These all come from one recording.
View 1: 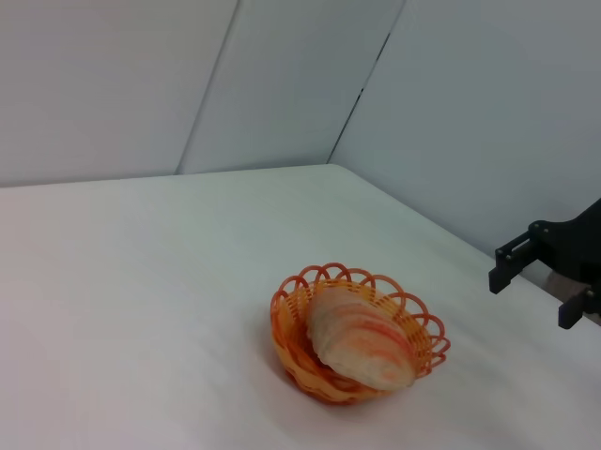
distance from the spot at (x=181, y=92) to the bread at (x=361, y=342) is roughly 33cm
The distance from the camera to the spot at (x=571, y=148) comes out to 78cm.
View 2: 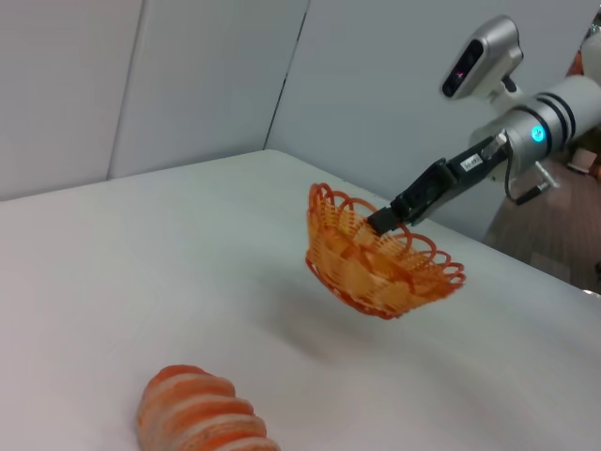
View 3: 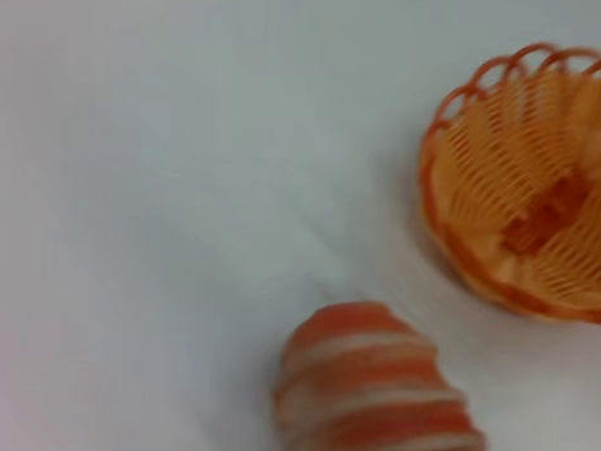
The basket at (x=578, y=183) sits 37cm from the camera.
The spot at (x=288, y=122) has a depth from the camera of 35cm.
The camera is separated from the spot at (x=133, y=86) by 34cm.
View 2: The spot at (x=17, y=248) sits 45cm from the camera.
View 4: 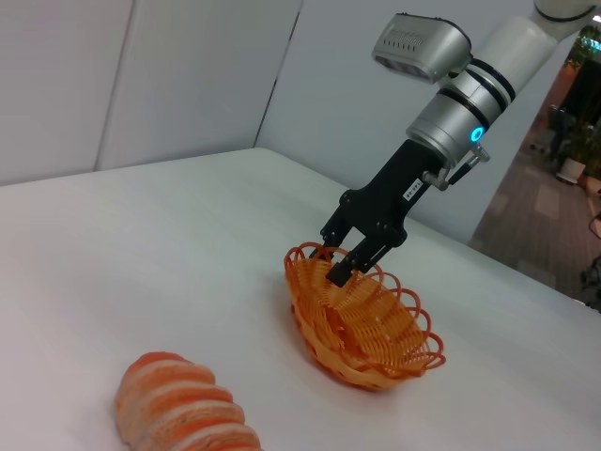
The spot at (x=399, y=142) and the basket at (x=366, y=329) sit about 48cm from each other.
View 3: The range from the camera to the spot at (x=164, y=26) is 37cm.
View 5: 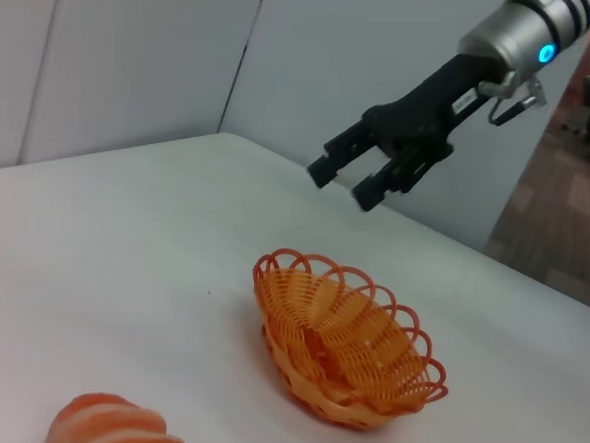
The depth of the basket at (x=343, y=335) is 49cm.
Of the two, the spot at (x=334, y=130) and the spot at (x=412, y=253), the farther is the spot at (x=334, y=130).
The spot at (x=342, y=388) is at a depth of 43cm.
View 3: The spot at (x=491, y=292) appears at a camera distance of 29cm.
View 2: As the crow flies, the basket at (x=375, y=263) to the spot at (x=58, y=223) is 29cm.
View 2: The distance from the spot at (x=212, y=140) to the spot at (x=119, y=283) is 38cm.
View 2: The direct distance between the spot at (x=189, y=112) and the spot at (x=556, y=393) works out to 51cm.
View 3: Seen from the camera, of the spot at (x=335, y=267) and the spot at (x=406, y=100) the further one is the spot at (x=406, y=100).
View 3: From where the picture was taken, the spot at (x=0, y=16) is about 34cm away.
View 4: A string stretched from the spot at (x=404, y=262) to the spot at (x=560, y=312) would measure 21cm.
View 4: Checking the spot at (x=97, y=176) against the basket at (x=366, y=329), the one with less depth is the basket at (x=366, y=329).
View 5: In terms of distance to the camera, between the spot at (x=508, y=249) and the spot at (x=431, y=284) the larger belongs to the spot at (x=508, y=249).
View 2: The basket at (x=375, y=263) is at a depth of 40cm.
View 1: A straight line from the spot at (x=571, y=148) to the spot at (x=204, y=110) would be 50cm long.
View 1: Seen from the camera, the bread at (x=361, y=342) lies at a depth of 37cm.
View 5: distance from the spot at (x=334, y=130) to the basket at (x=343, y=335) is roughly 48cm
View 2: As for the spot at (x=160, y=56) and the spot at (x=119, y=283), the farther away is the spot at (x=160, y=56).
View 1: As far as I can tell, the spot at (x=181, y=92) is 57cm from the camera.
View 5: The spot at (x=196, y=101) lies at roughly 88cm from the camera.
